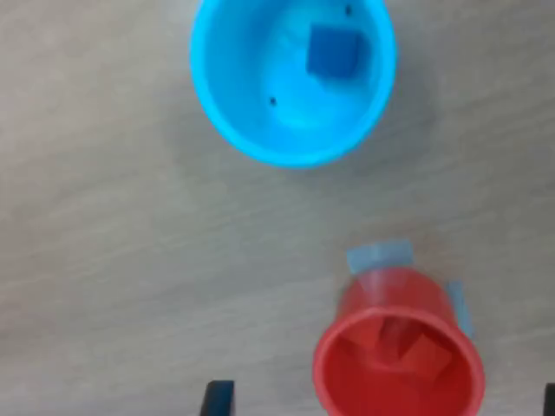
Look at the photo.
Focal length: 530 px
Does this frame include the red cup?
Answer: Yes.
